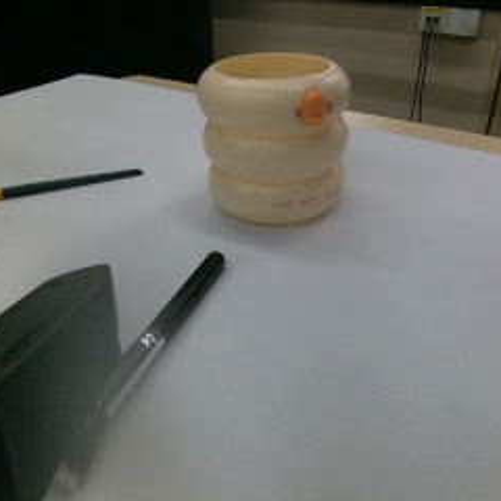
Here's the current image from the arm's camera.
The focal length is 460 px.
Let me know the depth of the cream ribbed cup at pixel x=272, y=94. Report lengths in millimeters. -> Roughly 265 millimeters.
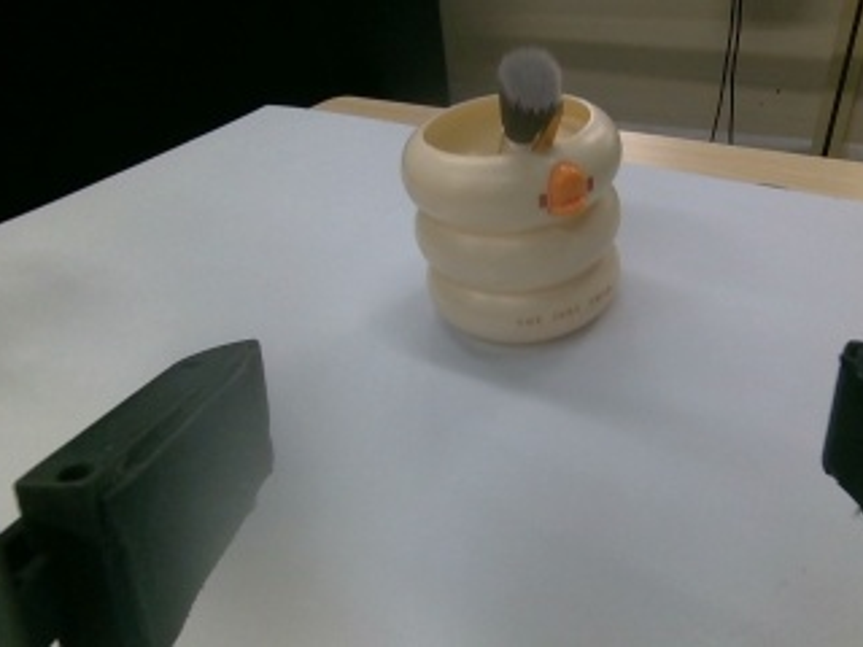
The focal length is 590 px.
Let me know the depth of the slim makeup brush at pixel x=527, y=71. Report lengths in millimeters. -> Roughly 209 millimeters.
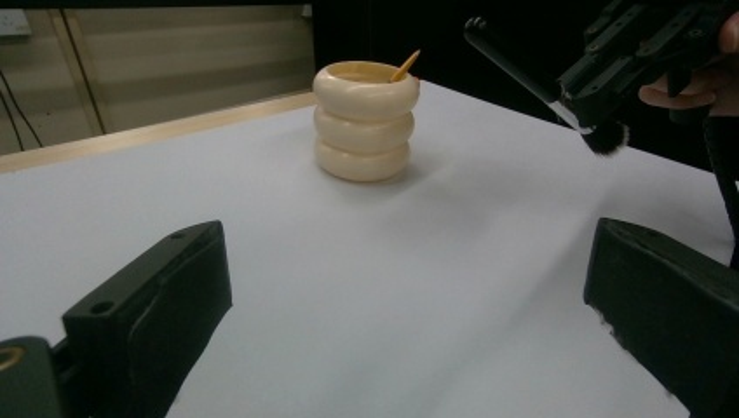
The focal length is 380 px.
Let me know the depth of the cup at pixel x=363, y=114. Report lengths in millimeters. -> Roughly 340 millimeters.
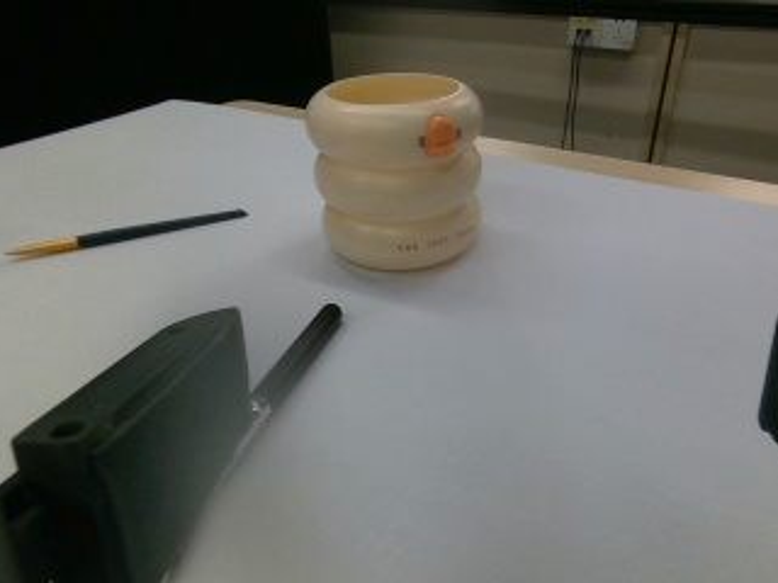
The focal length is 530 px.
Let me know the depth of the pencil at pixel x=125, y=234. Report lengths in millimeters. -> Roughly 359 millimeters.
